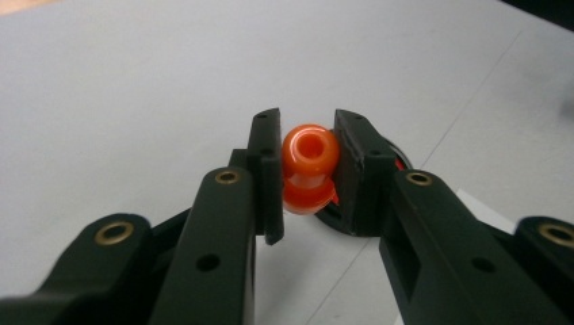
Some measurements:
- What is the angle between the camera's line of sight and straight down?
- ~37 deg
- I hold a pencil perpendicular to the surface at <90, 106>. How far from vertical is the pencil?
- ~0 deg
